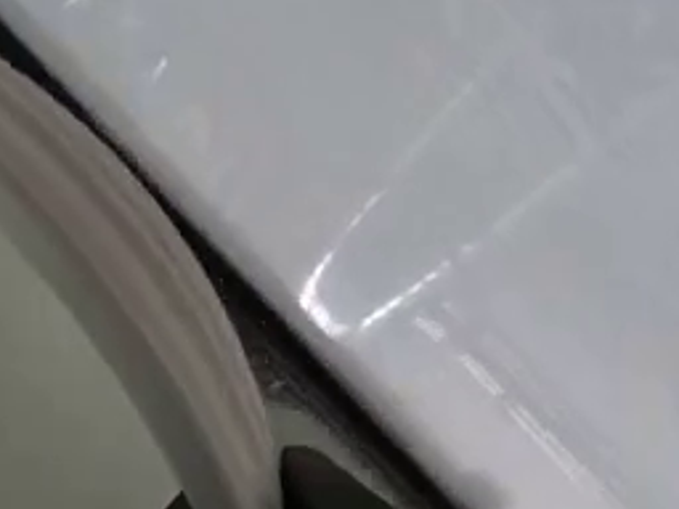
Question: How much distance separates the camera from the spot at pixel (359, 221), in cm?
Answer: 37.6 centimeters

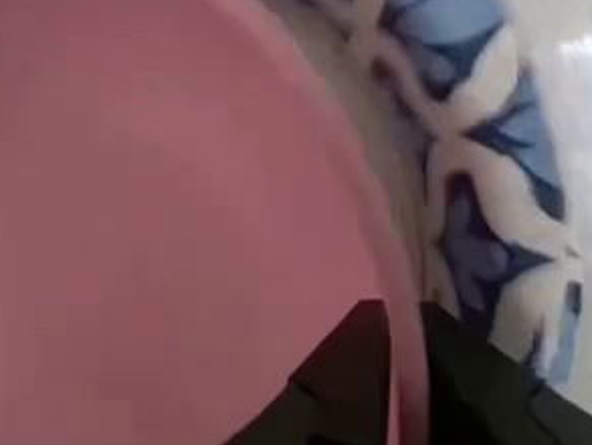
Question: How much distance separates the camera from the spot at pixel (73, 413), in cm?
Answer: 13.8 centimeters

